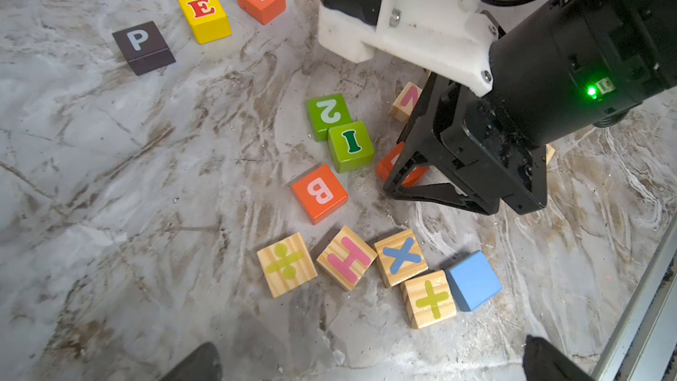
If I wanted my jaws lined up with the blue block located at 475,284, how far would I slide sideways? Answer in cm.

Estimate: 7.0 centimetres right.

how far till the fingertips are even with the blue block located at 475,284
Answer in cm.

9.8 centimetres more.

